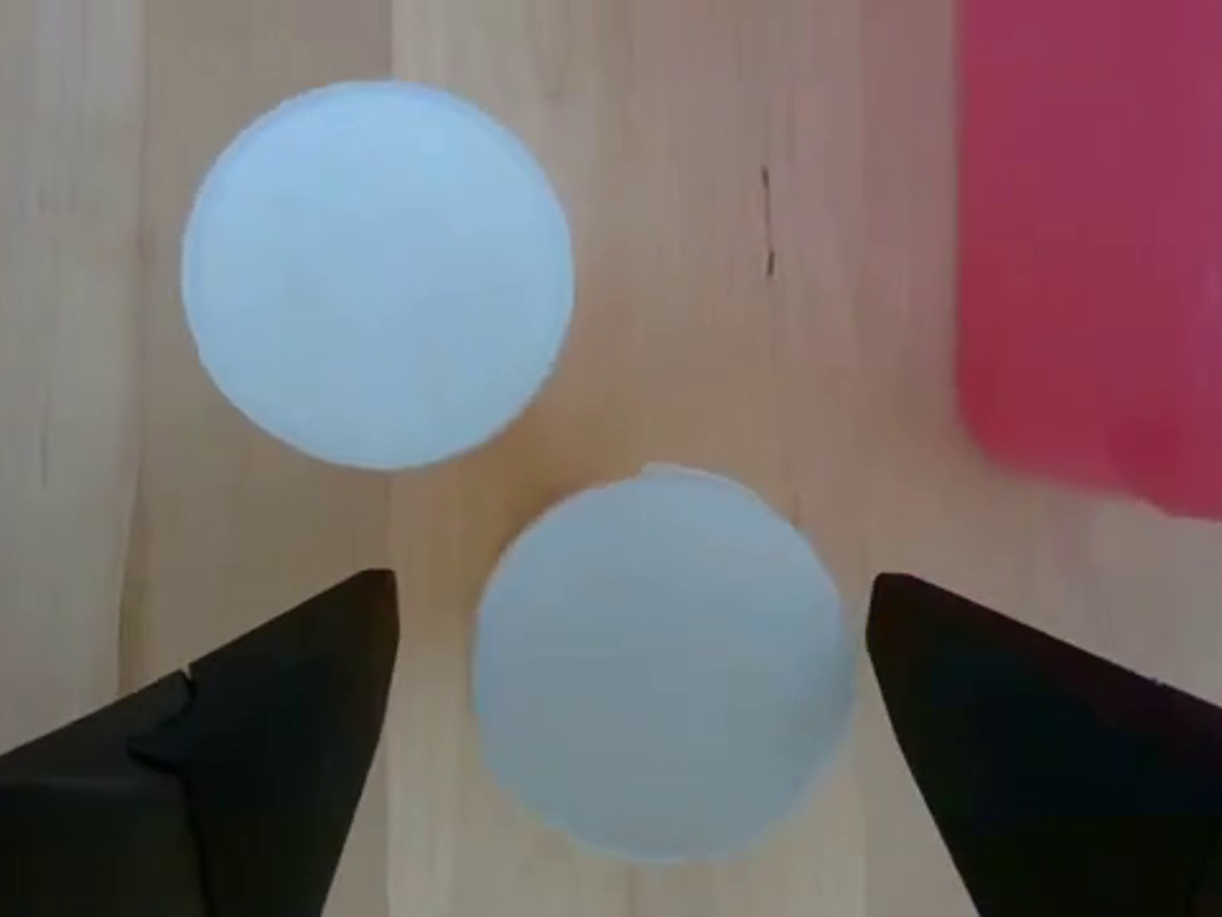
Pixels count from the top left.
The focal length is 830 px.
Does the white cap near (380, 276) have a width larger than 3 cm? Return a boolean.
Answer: true
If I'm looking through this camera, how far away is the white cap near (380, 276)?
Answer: 9.5 cm
